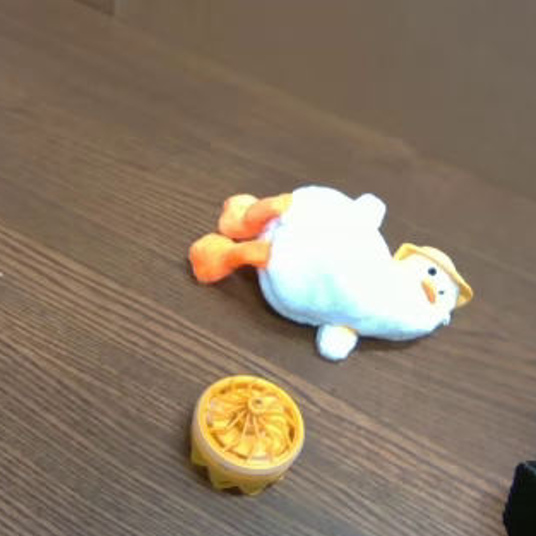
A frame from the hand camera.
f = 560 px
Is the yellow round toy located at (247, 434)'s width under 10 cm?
Yes
